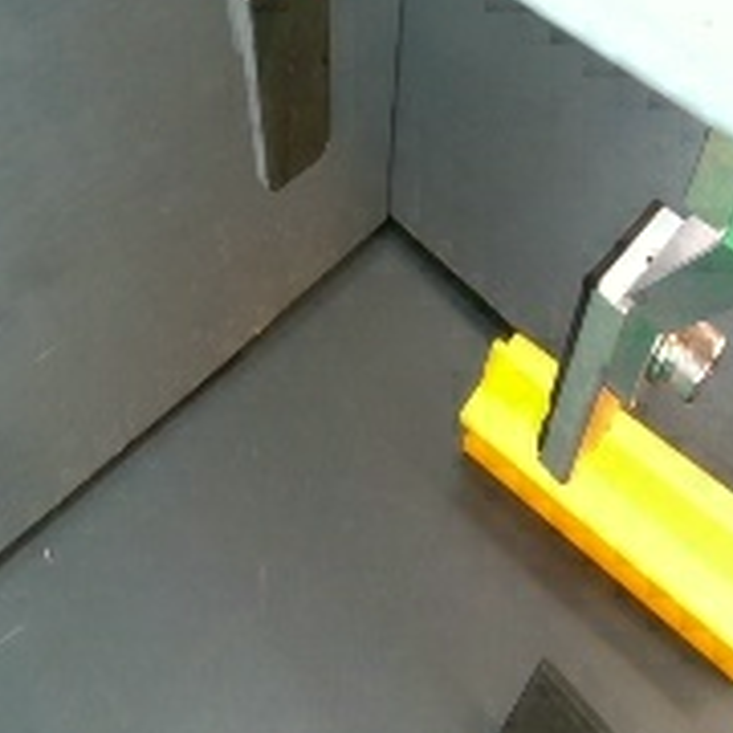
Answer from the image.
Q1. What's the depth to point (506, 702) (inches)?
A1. 10.8 inches

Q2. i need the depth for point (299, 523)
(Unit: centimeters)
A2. 31.7 centimeters

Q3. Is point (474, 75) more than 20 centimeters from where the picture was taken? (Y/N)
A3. Y

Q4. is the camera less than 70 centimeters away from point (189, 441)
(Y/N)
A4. Y

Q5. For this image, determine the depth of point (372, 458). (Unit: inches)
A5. 13.2 inches

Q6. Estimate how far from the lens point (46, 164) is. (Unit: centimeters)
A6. 31.0 centimeters

